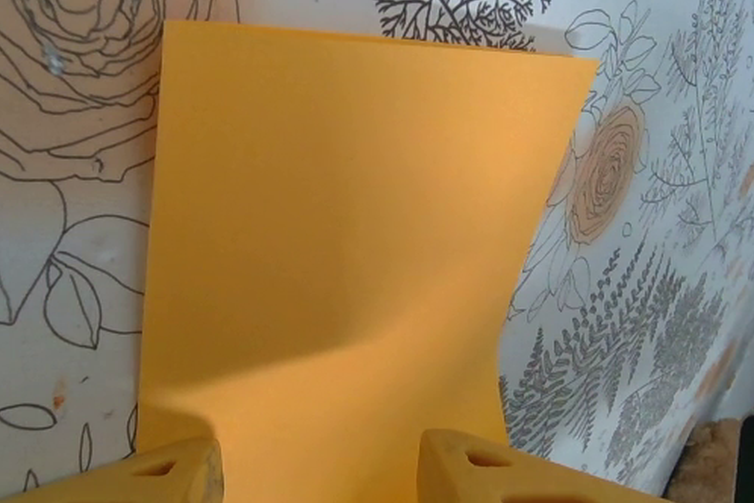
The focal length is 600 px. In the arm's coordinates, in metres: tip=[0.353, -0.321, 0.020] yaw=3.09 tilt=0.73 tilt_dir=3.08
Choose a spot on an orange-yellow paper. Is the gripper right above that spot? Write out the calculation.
Orange-yellow paper: pixel (350, 185)
Where the gripper would land: (277, 428)
Offset right in the image ≈ 0.014 m
Offset up in the image ≈ 0.040 m
Image right, in the arm's axes = (cos(yaw), sin(yaw)) = (cos(3.09), sin(3.09)) = (-0.999, 0.052)
Image up, in the arm's axes = (-sin(yaw), cos(yaw)) = (-0.052, -0.999)
Move = offset right · image right + offset up · image up = 0.014 · (-0.999, 0.052) + 0.040 · (-0.052, -0.999) = (-0.016, -0.039) m
Target = tip + move = (0.353, -0.321) + (-0.016, -0.039) = (0.337, -0.360) m
Distance to move = √((-0.016)² + (-0.039)²) = 0.042 m
Lined up (within 0.02 m)? 0.042 ≥ 0.02, so no
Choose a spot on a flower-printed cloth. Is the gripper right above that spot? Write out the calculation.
Flower-printed cloth: pixel (0, 3)
Where the gripper would land: (277, 428)
Offset right in the image ≈ -0.029 m
Offset up in the image ≈ 0.069 m
Image right, in the arm's axes = (cos(yaw), sin(yaw)) = (cos(3.09), sin(3.09)) = (-0.999, 0.052)
Image up, in the arm's axes = (-sin(yaw), cos(yaw)) = (-0.052, -0.999)
Move = offset right · image right + offset up · image up = -0.029 · (-0.999, 0.052) + 0.069 · (-0.052, -0.999) = (0.025, -0.070) m
Target = tip + move = (0.353, -0.321) + (0.025, -0.070) = (0.378, -0.391) m
Distance to move = √(0.025² + (-0.070)²) = 0.074 m
Lined up (within 0.02 m)? 0.074 ≥ 0.02, so no
